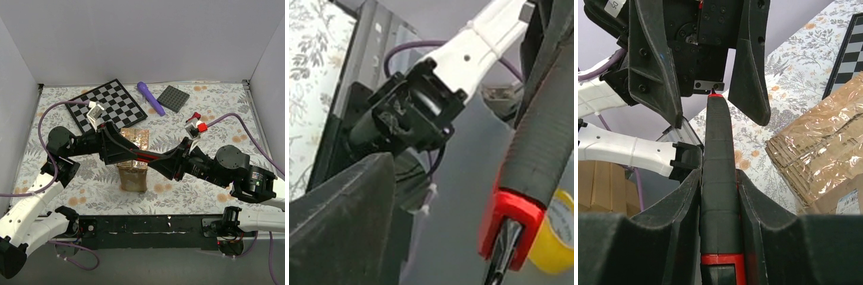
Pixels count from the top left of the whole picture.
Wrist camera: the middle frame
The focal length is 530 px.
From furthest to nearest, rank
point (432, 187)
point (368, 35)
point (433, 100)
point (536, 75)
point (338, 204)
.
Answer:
point (368, 35) → point (432, 187) → point (433, 100) → point (536, 75) → point (338, 204)

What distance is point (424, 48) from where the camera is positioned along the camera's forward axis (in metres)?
0.865

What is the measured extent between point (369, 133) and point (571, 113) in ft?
1.497

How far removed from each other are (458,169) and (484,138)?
0.107 metres

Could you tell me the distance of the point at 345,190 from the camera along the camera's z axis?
0.116m

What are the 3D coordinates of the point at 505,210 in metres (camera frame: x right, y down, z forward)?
(0.017, 0.016, 0.125)

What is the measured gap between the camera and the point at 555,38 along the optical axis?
18.8cm

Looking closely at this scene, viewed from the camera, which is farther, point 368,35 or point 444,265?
point 368,35

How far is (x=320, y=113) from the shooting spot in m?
0.640

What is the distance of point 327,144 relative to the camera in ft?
2.021

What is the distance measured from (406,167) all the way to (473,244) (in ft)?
0.429

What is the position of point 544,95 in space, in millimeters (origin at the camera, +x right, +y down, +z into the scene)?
(34, -14, 157)

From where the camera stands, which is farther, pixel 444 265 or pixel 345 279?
pixel 444 265

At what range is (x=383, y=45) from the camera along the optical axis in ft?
2.601

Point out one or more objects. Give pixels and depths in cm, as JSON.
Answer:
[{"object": "knife", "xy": [561, 109], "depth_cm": 15.1}]

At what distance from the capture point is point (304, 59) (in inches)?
26.42

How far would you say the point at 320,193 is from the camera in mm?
115

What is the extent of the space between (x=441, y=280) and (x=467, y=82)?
0.759 ft
